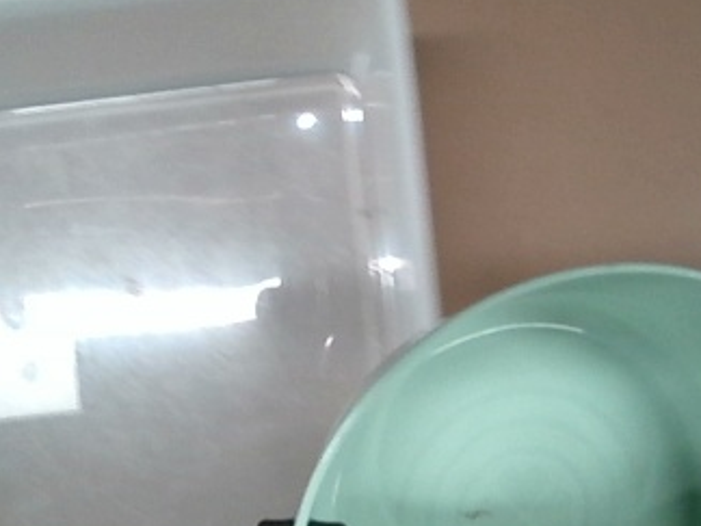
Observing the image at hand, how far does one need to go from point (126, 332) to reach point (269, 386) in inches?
2.51

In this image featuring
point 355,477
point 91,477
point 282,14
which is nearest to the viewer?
point 355,477

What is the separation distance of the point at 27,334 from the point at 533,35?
0.246 meters

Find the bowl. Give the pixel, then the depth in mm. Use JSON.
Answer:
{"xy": [626, 518], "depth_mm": 198}

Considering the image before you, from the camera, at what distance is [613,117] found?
1.159 ft

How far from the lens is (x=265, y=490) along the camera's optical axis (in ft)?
1.135

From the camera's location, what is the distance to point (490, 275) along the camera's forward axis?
35.0 centimetres

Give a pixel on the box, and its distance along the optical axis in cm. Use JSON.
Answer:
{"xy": [20, 18], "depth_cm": 26.8}

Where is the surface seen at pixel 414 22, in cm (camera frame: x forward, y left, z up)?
(35.5, -2.7, 10.1)

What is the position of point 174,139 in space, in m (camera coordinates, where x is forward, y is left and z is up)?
(0.352, 0.074, 0.051)

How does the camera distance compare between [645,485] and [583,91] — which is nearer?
[645,485]

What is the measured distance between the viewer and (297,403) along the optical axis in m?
0.348

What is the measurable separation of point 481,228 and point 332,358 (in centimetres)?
8.2

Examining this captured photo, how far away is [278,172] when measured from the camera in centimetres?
35.1

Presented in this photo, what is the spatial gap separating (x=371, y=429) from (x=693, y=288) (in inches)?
2.97

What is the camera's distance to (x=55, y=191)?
35.1 centimetres

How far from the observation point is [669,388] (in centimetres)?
19.0

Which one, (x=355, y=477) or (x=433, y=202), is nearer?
(x=355, y=477)

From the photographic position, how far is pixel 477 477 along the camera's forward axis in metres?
0.196
